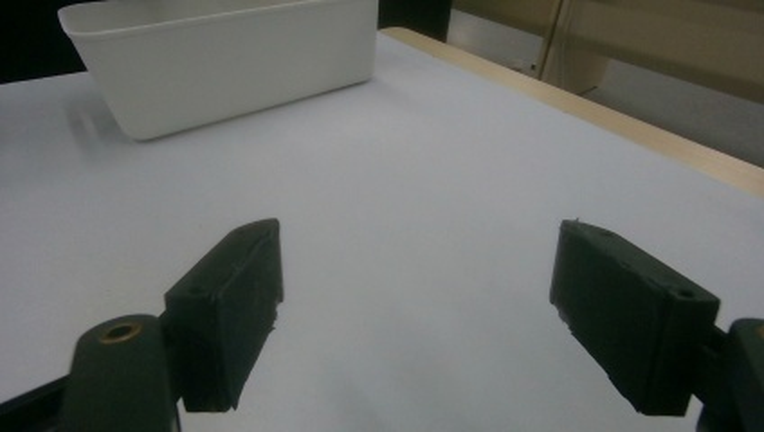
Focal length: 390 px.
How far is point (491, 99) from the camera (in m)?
0.42
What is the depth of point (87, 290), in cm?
22.5
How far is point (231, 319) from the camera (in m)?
0.07
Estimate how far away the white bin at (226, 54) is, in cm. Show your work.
Actual span ≈ 25.8 cm
Edge pixels: (87, 70), (372, 70)
Span in the image = 372 - 87 = 285 px
Depth = focal length × actual span / span in the image = 390 × 25.8 / 285 = 35.3 cm
